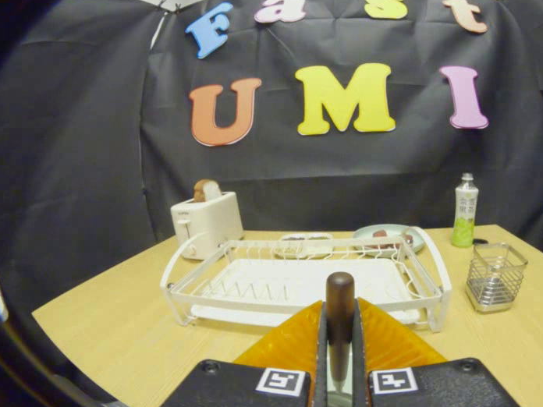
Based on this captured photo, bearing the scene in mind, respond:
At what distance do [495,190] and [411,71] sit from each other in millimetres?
625

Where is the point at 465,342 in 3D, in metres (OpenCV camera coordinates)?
(0.228, 0.213, 0.199)

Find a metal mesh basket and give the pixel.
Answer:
(495, 277)

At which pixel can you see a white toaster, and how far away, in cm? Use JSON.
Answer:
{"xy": [205, 223], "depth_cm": 61.5}

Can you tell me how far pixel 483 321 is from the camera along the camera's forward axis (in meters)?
0.222

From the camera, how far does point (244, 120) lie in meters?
0.913

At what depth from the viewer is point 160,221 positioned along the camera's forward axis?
1109mm

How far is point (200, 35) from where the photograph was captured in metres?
0.914

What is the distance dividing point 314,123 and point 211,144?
41.5cm

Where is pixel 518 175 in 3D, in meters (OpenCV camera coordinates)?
(0.926, -0.130, 0.608)

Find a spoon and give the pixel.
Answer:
[339,321]

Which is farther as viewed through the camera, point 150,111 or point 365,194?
point 150,111

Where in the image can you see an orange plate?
[287, 344]

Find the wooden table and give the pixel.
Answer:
[131, 337]

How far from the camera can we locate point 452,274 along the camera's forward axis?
1.275 ft

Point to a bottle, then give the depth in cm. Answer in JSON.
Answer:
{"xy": [465, 213], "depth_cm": 48.2}

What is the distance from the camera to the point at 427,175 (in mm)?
753

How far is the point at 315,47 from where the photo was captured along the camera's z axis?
789mm

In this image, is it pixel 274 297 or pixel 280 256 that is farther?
pixel 280 256

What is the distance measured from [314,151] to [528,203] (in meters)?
0.916

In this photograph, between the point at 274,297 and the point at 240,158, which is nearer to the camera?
the point at 274,297

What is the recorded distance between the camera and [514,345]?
14.6cm

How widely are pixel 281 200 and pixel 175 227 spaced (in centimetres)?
43.2
